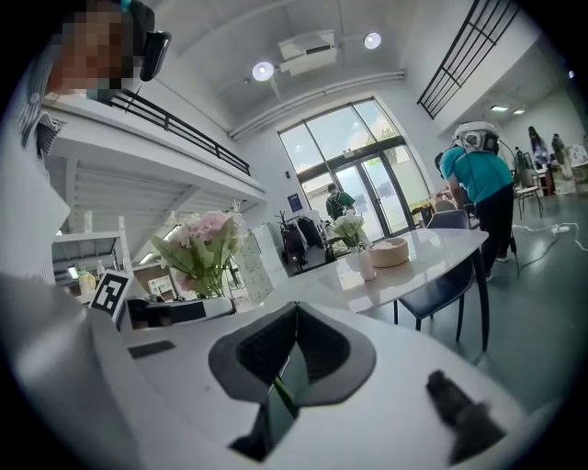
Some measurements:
Is the spot at 414,174 or the spot at 220,176 the nearer one?
The spot at 220,176.
Give me the direct distance from the spot at 414,174 to the spot at 346,229. I need it in cm.
474 centimetres.
Need the closer of the spot at 226,134 and the spot at 346,229 to the camera.
The spot at 346,229.
Estimate how far from the lens the spot at 309,229 is. I need it in cm.
342 centimetres.
I want to know how far the spot at 372,240 is from the camera. I need it in cm.
365 centimetres.
Looking at this photo, what's the depth of the spot at 271,194? I need it in cm.
388 centimetres.
